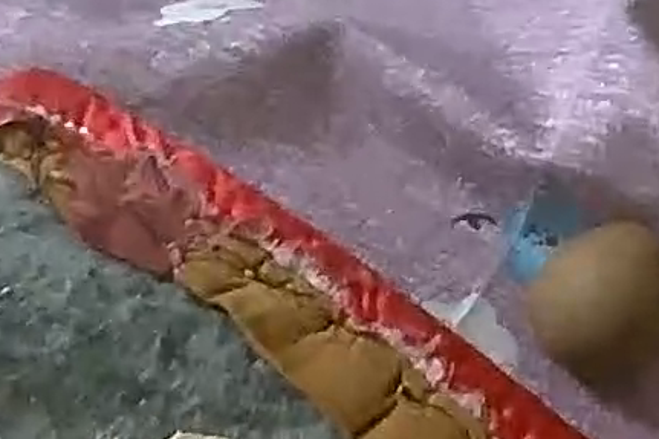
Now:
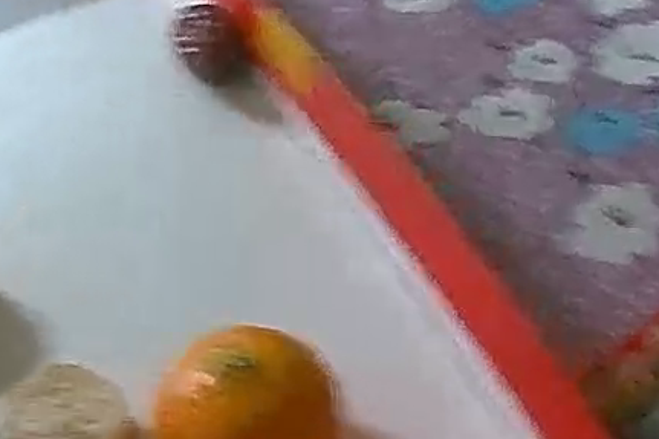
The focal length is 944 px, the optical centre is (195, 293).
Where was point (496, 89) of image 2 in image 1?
out of view
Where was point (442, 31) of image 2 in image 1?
out of view
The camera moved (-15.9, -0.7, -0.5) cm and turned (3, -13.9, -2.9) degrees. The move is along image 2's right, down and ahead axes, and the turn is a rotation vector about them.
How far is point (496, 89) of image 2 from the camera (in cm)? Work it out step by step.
In image 1: out of view, so can't triangulate
Depth by eye ≈ 24.2 cm
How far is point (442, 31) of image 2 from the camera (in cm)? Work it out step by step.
In image 1: out of view, so can't triangulate
Depth by eye ≈ 25.9 cm
